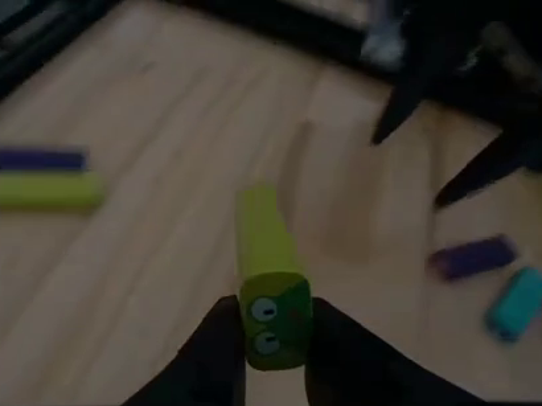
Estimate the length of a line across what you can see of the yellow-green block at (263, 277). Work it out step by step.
Physical size ≈ 1.3 cm
Endpoints: (240, 281), (302, 272)
Size in pixels = sqrt((302 - 240)^2 + (281 - 272)^2) = 63 px
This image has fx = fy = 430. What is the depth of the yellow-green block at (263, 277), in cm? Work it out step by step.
Depth = focal length * physical size / size in pixels = 430 * 1.3 / 63 = 8.9 cm
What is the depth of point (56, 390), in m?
0.24
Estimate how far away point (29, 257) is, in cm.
29.0
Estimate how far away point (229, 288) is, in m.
0.31
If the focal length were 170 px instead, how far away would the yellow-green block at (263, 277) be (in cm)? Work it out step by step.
Depth = focal length * physical size / size in pixels = 170 * 1.3 / 63 = 3.5 cm
